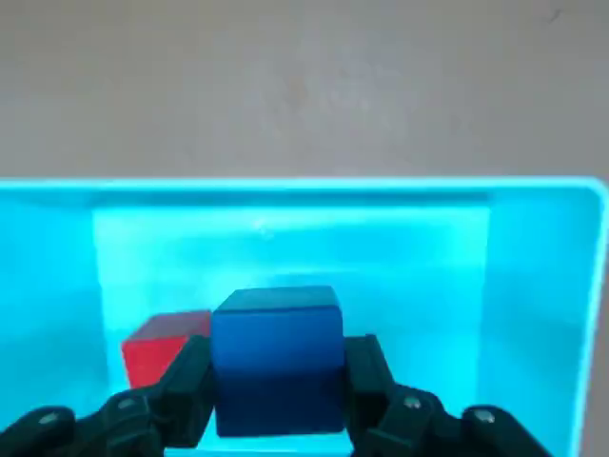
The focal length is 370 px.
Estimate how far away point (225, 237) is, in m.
0.278
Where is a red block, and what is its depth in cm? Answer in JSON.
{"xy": [150, 349], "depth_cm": 23.9}
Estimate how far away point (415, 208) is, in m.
0.272
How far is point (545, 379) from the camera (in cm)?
21.0
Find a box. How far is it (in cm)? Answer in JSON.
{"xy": [472, 276], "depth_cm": 28.0}
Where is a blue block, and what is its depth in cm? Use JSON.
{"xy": [278, 343], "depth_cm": 12.0}
